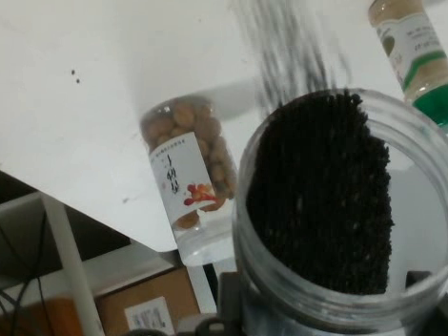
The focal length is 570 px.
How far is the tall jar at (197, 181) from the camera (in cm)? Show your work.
True span ≈ 12.7 cm
Edge pixels: (171, 99), (222, 257)
Span in the image = √((222 - 171)² + (257 - 99)²) = 166 px
Distance from the camera = focal length × true span / span in the image = 570 × 12.7 / 166 = 43.6 cm
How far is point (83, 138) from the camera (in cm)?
44.8
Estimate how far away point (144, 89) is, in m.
0.410
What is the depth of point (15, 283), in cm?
157.7
